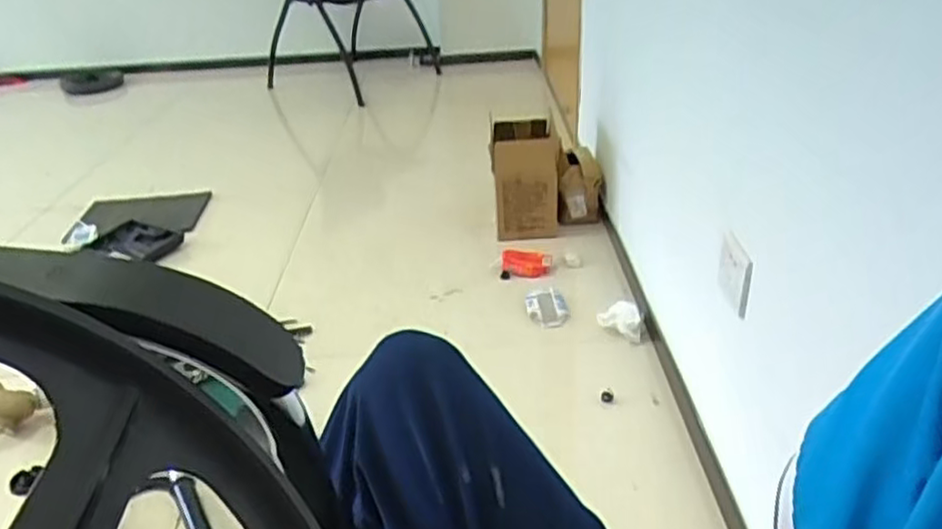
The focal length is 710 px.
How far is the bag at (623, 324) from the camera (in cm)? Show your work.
Edges: (597, 321), (643, 322)
Real size ≈ 8.9 cm
Apparent size = sqrt((643 - 597)^2 + (322 - 321)^2) = 46 px
Depth = focal length * real size / apparent size = 710 * 8.9 / 46 = 137.4 cm
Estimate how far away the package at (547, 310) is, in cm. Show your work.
Edges: (525, 307), (568, 307)
Real size ≈ 9.0 cm
Apparent size = 568 - 525 = 43 px
Depth = focal length * real size / apparent size = 710 * 9.0 / 43 = 148.6 cm
